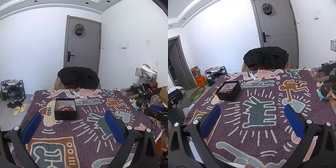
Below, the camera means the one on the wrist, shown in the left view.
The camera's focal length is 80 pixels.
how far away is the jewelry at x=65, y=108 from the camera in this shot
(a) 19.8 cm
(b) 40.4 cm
(b)
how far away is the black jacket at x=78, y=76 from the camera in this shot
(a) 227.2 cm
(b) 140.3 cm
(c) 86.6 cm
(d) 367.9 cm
(c)
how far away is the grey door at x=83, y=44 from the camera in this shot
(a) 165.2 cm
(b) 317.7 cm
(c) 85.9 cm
(a)
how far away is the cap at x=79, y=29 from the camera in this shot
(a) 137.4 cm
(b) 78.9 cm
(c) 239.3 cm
(a)
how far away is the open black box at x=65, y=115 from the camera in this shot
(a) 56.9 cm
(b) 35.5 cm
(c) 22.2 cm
(b)
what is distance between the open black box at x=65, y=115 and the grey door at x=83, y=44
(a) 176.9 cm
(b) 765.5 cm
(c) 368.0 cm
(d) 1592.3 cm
(a)
